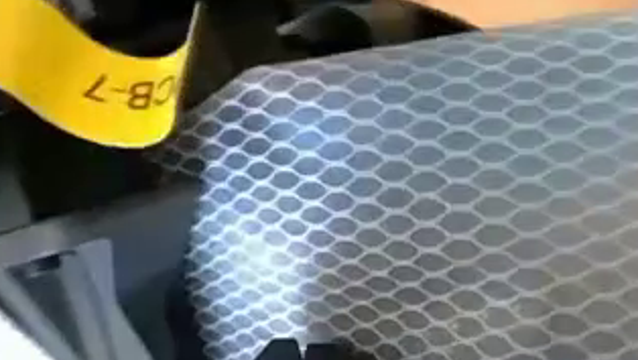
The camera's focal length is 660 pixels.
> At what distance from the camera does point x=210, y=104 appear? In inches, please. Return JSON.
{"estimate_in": 4.4}
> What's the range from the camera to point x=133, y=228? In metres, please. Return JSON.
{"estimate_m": 0.105}
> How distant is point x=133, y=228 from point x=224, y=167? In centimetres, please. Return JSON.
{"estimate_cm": 1.9}
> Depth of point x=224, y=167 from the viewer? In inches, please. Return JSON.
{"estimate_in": 4.4}
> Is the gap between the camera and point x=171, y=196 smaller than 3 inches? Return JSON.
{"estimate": false}
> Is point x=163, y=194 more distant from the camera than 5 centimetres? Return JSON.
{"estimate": true}
